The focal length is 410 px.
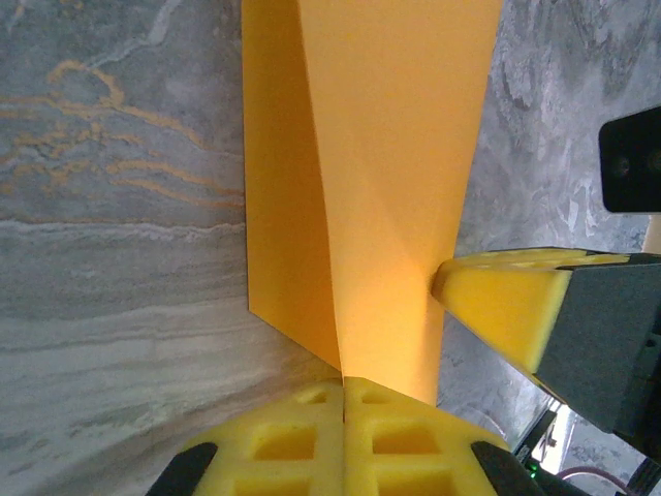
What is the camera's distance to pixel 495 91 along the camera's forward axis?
0.157 metres

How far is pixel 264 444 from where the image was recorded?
0.071 meters

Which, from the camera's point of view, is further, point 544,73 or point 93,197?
point 544,73

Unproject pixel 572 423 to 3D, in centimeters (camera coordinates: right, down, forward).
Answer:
(33.3, 24.5, 56.3)

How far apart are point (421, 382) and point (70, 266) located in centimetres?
14.4

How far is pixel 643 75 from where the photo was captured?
1.175 feet

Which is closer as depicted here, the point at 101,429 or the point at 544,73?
the point at 101,429

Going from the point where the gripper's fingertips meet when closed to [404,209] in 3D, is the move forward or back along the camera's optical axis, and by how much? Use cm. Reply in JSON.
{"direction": "forward", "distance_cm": 3.5}

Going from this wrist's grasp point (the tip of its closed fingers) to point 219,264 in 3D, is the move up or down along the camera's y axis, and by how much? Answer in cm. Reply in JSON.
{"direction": "up", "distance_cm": 3.2}

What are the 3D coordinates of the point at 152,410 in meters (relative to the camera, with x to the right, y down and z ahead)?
(-0.038, 0.033, 0.082)

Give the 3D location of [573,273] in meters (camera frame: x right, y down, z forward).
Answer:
(0.072, 0.007, 0.122)

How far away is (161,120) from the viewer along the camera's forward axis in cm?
7.0

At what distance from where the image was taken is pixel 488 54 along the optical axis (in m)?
0.145

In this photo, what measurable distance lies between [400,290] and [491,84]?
0.286 feet

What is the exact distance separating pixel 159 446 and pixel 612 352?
13.2 cm

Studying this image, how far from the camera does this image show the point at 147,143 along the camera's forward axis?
6.9cm

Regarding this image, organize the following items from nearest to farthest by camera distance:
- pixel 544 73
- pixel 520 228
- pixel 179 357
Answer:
1. pixel 179 357
2. pixel 544 73
3. pixel 520 228

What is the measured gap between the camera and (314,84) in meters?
0.088

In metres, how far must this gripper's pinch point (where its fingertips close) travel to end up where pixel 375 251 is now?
0.045

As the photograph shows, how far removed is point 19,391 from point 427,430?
0.067 m

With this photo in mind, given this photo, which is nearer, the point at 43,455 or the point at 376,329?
the point at 43,455

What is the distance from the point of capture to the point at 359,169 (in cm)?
10.7

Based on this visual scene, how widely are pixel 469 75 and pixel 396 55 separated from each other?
44mm

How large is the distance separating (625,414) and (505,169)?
106mm

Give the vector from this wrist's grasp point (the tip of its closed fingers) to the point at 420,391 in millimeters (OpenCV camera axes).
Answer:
(35, 26, 79)

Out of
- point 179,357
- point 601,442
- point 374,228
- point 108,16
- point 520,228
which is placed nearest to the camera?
point 108,16

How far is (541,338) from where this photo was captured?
12.4cm
